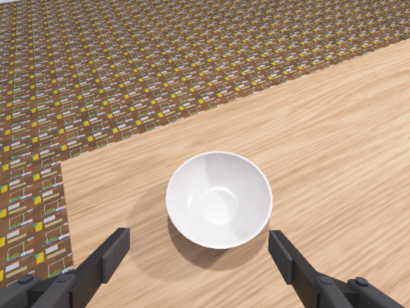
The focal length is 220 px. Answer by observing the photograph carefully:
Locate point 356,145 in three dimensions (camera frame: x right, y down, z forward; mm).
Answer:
(293, -16, 406)

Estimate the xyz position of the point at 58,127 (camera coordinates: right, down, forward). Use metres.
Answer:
(-1.077, -0.198, 1.635)

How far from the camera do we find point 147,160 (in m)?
0.400

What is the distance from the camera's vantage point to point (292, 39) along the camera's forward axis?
7.827 feet

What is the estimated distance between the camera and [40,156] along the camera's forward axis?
1.470 metres

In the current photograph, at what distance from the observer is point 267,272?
28.1 centimetres

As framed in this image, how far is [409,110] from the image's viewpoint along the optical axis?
1.514 ft

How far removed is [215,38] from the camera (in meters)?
2.433

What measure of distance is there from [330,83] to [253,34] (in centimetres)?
231.9

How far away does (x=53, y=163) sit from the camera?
4.688ft

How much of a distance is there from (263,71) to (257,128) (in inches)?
70.60

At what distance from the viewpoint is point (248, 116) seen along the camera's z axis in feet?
1.520

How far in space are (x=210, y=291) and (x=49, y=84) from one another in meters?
2.325
